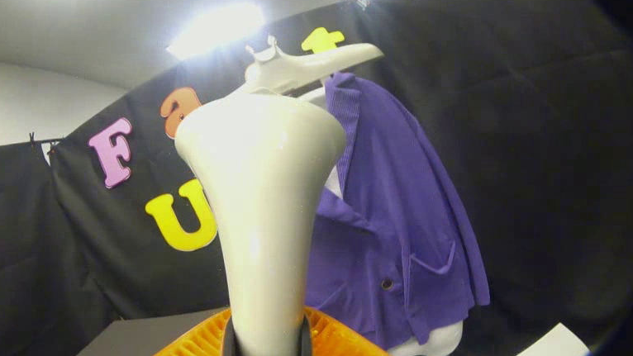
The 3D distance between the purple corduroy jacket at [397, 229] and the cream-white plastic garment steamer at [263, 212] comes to 33.7 centimetres.
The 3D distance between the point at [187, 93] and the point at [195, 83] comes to 6.6 centimetres.
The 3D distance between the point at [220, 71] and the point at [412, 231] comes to 102.6 centimetres.
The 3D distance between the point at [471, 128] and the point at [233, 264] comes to 90.5 centimetres.
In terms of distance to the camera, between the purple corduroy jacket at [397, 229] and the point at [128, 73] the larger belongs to the point at [128, 73].
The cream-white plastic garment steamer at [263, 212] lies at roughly 11.1 centimetres from the camera.
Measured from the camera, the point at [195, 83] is 101.1 centimetres away.
